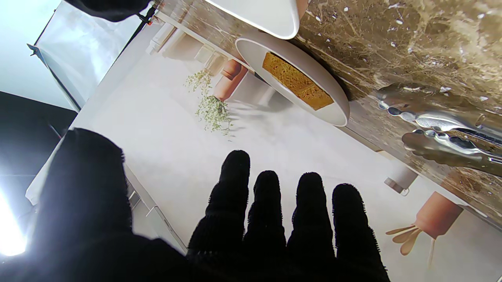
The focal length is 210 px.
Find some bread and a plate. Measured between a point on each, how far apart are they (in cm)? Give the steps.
Bread: at (284, 73), depth: about 33.8 cm
Plate: at (262, 43), depth: about 29.2 cm
Offset in the image plane: about 4.5 cm
Depth offset = 33.8 - 29.2 = 4.6 cm
Total distance = sqrt(offset in the image plane^2 + depth offset^2) = sqrt(4.5^2 + 4.6^2) = 6.4 cm
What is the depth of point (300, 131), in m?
0.693
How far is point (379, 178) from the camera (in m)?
0.589
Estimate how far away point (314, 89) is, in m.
0.290
